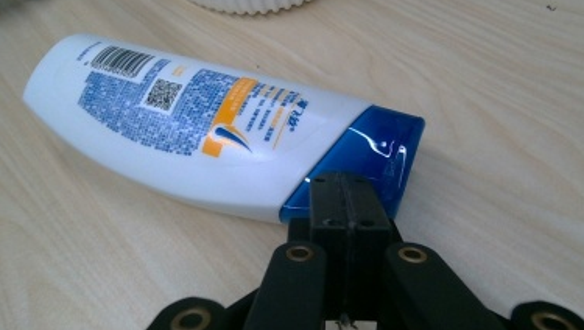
What depth does the camera see the spot at (491, 105) at? I need it in inches. about 6.1 inches
Could you figure out which of the spot at (581, 41) and the spot at (411, 282) is farther away? the spot at (581, 41)
Along the viewing direction, how far away is the spot at (502, 305)? I need it in inches. about 4.5 inches
Please estimate how far the spot at (70, 168) lies from the spot at (581, 41). I need it in inches. about 10.3 inches
Now determine: the spot at (390, 66) or the spot at (391, 262), which is farther from the camera? the spot at (390, 66)
